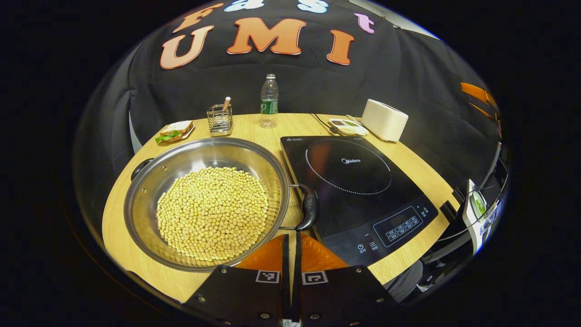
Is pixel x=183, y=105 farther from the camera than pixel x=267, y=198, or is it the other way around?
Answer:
Pixel x=183, y=105
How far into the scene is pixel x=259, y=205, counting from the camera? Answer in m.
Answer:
Around 0.224 m
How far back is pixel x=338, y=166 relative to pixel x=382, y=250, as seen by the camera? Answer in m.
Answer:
Around 0.138 m
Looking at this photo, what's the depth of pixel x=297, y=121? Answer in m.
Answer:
Around 0.600 m
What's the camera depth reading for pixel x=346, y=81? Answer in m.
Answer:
Around 0.650 m
